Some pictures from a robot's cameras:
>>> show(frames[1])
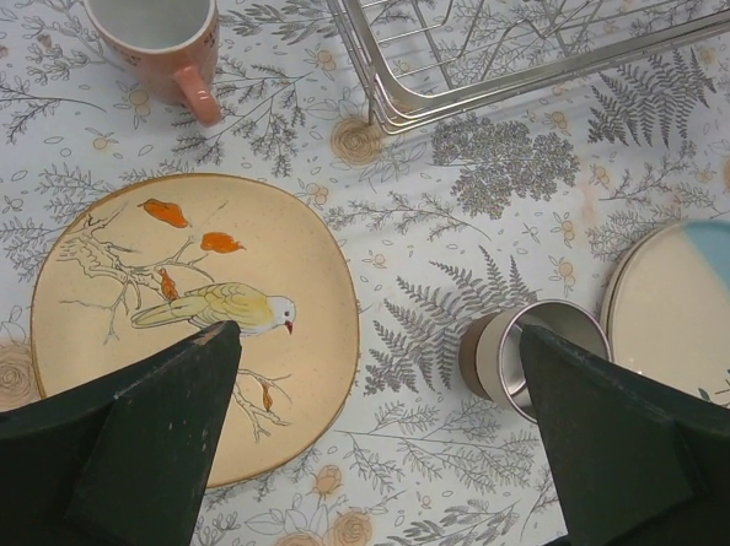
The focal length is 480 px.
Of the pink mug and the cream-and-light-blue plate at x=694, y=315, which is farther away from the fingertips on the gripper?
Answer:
the cream-and-light-blue plate
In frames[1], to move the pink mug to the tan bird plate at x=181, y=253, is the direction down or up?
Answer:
down
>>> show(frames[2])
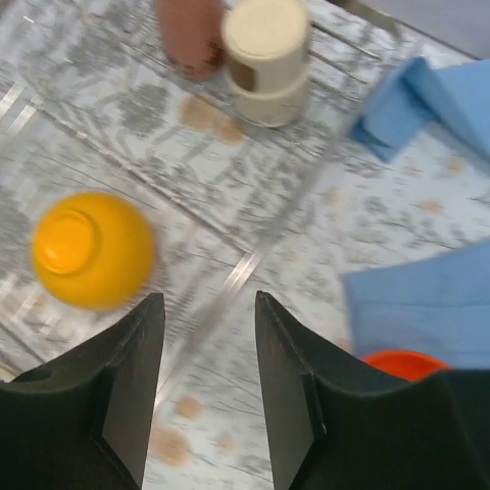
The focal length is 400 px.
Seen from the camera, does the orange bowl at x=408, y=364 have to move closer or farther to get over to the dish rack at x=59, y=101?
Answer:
farther
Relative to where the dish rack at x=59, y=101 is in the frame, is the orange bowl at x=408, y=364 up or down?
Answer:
down
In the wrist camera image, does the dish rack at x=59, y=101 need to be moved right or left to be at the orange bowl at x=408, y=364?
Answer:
right
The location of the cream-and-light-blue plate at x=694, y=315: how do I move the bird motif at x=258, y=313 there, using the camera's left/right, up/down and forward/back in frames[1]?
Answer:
34.5 cm to the right, 0.7 cm down, 6.8 cm forward
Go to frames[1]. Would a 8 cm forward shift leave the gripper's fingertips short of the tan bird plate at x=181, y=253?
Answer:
yes
